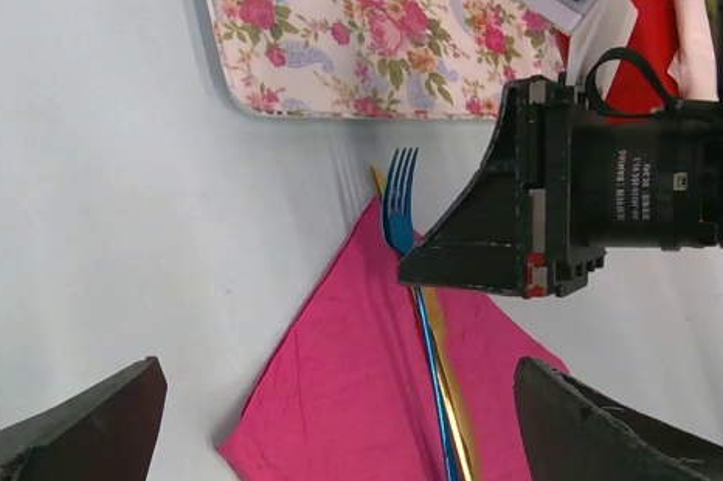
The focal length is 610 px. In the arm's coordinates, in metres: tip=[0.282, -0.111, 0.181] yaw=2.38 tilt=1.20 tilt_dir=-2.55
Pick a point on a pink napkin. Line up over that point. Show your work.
Pink napkin: at (332, 444)
Where the gripper would land: (170, 420)
Gap right in the image: about 0.089 m
Gap up in the image: about -0.011 m
Image right, in the arm's axes = (cos(yaw), sin(yaw)) = (cos(2.38), sin(2.38)) = (-0.724, 0.690)
Image up, in the arm's axes = (-sin(yaw), cos(yaw)) = (-0.690, -0.724)
Move = gap right * image right + gap up * image up = 0.089 * (-0.724, 0.690) + (-0.011) * (-0.690, -0.724) = (-0.057, 0.069) m
New position = tip + move = (0.282, -0.111) + (-0.057, 0.069) = (0.225, -0.042) m
Length of the move = sqrt((-0.057)^2 + 0.069^2) = 0.089 m
Lined up before moving (within 0.02 m)? 0.089 >= 0.02, so no
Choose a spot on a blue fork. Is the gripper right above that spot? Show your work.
Blue fork: at (397, 222)
Where the gripper would land: (170, 420)
Gap right in the image: about 0.130 m
Gap up in the image: about 0.125 m
Image right, in the arm's axes = (cos(yaw), sin(yaw)) = (cos(2.38), sin(2.38)) = (-0.724, 0.690)
Image up, in the arm's axes = (-sin(yaw), cos(yaw)) = (-0.690, -0.724)
Move = gap right * image right + gap up * image up = 0.130 * (-0.724, 0.690) + 0.125 * (-0.690, -0.724) = (-0.180, -0.001) m
New position = tip + move = (0.282, -0.111) + (-0.180, -0.001) = (0.102, -0.112) m
Length of the move = sqrt((-0.180)^2 + (-0.001)^2) = 0.180 m
Lined up (within 0.02 m)? 0.180 >= 0.02, so no
